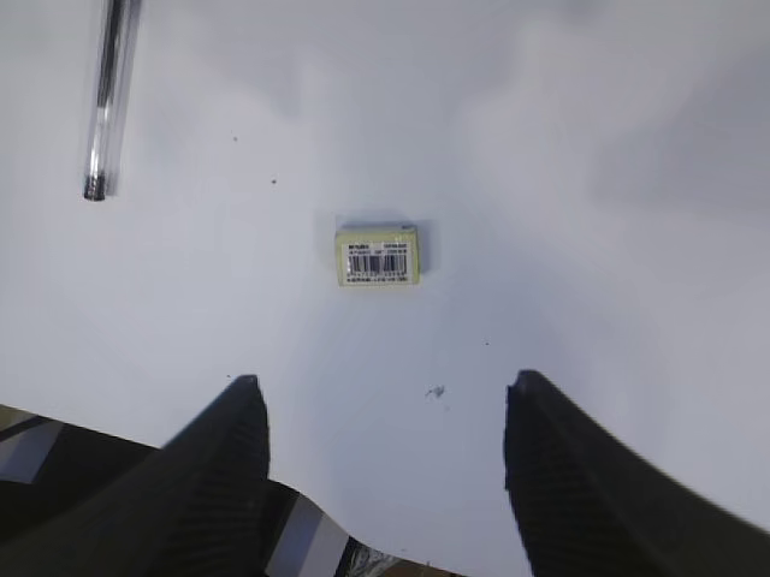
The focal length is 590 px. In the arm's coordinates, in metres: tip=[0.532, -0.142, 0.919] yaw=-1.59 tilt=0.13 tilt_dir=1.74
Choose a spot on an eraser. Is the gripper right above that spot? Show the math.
Eraser: at (379, 257)
Spot straight below the gripper: (415, 195)
Error right in the image ≈ -0.013 m
Error up in the image ≈ -0.021 m
Image right, in the arm's axes = (cos(yaw), sin(yaw)) = (cos(-1.59), sin(-1.59)) = (-0.019, -1.000)
Image up, in the arm's axes = (-sin(yaw), cos(yaw)) = (1.000, -0.019)
Move = error right × image right + error up × image up = -0.013 × (-0.019, -1.000) + (-0.021) × (1.000, -0.019) = (-0.021, 0.013) m
Target = tip + move = (0.532, -0.142) + (-0.021, 0.013) = (0.511, -0.129) m
Distance to move = √((-0.021)² + 0.013²) = 0.025 m
Lined up (within 0.02 m)? 0.025 ≥ 0.02, so no
